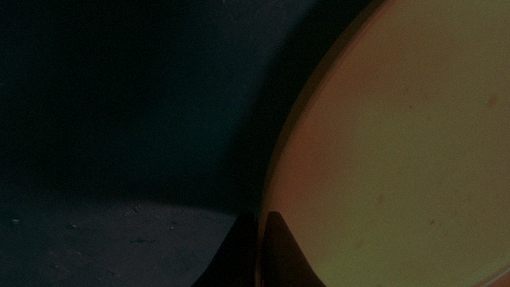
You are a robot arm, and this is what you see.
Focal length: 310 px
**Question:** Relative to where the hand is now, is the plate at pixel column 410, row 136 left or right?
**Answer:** Should be right.

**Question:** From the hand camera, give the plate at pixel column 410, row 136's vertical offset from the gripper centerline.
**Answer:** Jog 0.8 inches up.

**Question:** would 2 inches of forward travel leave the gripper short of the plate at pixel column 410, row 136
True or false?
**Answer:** false

